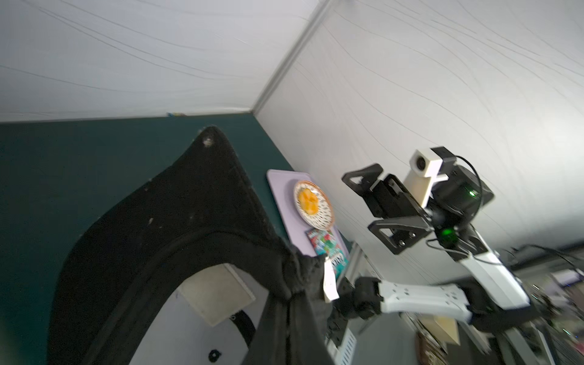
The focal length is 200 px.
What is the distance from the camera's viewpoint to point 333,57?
754 mm

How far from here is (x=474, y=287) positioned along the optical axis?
49.7cm

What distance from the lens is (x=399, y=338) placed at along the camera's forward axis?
0.736 m

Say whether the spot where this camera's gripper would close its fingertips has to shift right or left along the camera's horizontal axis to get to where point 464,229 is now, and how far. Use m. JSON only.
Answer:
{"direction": "right", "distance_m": 0.314}

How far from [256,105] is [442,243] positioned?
0.831 m

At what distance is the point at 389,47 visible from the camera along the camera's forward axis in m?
0.666

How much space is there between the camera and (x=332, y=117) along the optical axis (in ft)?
2.658

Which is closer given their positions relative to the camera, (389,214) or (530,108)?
(389,214)

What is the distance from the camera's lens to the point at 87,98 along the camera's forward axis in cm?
45.1

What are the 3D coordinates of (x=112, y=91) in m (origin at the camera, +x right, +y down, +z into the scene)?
(-0.410, -0.185, 0.476)

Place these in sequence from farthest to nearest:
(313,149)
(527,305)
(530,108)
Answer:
1. (313,149)
2. (530,108)
3. (527,305)

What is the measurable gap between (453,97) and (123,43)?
2.820 feet

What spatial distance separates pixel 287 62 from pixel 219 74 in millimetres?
300

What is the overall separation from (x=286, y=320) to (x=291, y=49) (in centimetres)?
88.7

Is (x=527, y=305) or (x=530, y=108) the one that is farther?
(x=530, y=108)

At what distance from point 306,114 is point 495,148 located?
2.010 feet

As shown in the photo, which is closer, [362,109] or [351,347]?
[351,347]

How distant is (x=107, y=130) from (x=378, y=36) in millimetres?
818

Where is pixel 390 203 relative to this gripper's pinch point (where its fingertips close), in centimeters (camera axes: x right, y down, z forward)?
(17.7, -0.7, 26.2)

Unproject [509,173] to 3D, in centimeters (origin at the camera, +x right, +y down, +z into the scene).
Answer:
(64.4, -0.6, 59.5)

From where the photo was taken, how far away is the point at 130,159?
18.90 inches

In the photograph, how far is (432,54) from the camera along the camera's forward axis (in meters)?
0.617

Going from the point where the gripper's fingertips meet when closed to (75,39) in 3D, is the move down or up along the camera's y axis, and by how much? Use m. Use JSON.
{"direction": "up", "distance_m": 0.280}

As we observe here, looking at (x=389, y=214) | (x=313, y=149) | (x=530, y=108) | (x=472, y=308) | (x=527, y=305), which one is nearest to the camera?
(x=389, y=214)

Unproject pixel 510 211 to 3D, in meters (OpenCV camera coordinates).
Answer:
(0.669, 0.099, 0.615)

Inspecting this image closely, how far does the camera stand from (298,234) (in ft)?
2.263

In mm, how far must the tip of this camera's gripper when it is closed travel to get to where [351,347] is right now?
650
